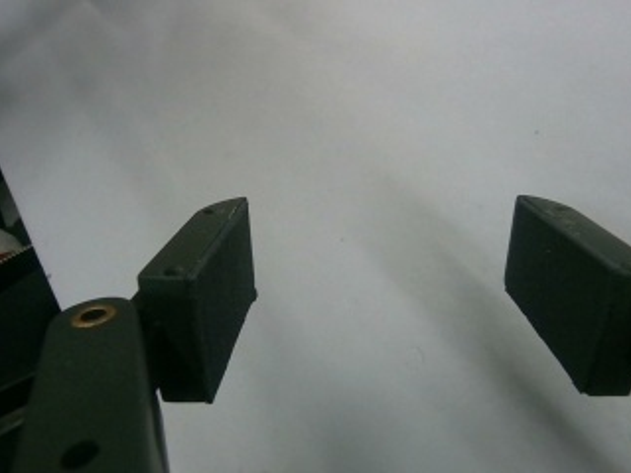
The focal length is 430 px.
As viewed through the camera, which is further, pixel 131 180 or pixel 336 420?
pixel 131 180

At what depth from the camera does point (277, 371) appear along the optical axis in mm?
149

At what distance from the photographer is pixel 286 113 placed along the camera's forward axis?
19.7 centimetres

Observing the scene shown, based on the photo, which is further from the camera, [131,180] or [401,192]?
[131,180]

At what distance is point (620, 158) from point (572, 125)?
0.065 feet

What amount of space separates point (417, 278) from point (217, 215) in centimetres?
7.5

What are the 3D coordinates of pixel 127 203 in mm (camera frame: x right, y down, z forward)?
(-90, -16, 215)

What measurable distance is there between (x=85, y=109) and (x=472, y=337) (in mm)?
250

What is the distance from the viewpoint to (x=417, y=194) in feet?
0.51

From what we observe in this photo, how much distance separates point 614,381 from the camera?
2.86 inches

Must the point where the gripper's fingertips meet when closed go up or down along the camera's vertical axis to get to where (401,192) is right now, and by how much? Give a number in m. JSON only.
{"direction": "up", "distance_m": 0.023}

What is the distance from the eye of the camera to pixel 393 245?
0.495 ft

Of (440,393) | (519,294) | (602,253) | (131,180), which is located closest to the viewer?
(602,253)

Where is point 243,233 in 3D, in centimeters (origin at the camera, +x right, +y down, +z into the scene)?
(-1.6, -0.1, 9.9)

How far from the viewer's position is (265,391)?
0.485ft

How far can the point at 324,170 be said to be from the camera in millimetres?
176

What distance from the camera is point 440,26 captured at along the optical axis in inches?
7.21

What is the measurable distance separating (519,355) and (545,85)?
100 millimetres

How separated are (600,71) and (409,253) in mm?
96

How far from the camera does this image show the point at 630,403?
105 millimetres

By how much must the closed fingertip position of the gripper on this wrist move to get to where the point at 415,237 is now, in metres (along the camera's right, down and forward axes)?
(0.017, -0.006, 0.038)

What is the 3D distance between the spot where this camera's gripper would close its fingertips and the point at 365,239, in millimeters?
45

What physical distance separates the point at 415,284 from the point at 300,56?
0.13m

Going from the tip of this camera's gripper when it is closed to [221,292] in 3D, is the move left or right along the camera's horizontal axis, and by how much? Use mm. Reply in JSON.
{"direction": "left", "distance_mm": 36}

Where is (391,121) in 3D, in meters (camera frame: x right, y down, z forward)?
(0.031, -0.047, 0.173)

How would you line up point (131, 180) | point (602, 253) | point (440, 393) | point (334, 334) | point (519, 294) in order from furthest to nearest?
point (131, 180), point (334, 334), point (440, 393), point (519, 294), point (602, 253)
